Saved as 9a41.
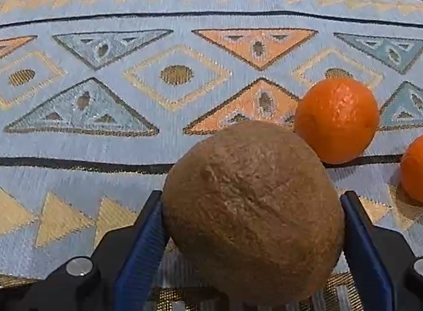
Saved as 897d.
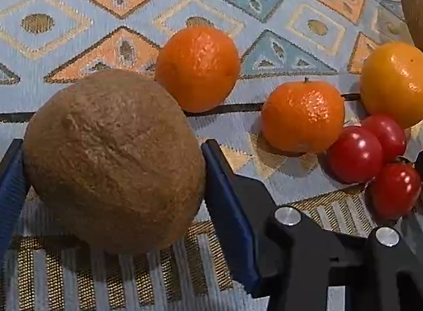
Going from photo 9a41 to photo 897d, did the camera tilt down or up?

Down.

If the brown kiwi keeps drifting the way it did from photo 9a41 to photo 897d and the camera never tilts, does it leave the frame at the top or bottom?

Top.

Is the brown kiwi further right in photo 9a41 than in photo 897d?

Yes.

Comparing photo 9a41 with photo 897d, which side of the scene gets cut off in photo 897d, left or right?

Left.

